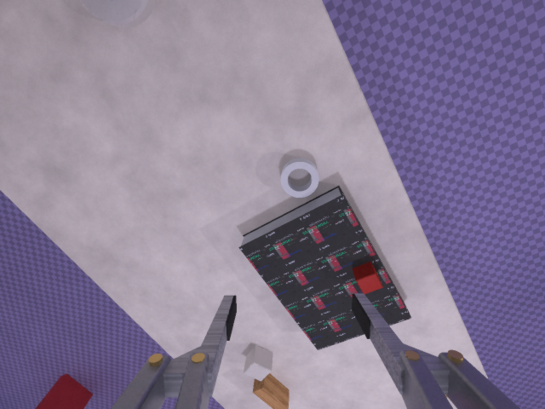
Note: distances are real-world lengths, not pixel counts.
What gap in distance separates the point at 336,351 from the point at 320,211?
0.316 meters

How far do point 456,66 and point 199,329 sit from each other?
1.248m

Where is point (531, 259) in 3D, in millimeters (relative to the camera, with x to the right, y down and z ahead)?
(1287, 273, 1355)

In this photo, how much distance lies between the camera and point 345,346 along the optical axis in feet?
1.668

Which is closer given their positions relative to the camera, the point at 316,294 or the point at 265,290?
the point at 316,294

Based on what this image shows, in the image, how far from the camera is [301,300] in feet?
1.397

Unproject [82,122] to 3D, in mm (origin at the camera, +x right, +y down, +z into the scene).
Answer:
(-258, -111, 370)

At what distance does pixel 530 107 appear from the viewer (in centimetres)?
107.7

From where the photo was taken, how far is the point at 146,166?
1.277 feet

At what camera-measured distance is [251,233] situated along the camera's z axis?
41.5cm

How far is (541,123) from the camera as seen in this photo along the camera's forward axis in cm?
109.7

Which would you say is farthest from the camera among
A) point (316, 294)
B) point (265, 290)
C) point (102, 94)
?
point (265, 290)

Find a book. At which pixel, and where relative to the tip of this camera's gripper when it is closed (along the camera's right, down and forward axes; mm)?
[321,267], offset (60, 39, 250)

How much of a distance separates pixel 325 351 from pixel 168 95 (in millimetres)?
508

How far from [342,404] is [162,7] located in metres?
0.754

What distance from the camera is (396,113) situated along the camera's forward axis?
112.4 centimetres

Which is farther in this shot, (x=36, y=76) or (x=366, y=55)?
(x=366, y=55)

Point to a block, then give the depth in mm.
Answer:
(367, 278), 365 mm

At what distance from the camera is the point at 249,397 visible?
597mm
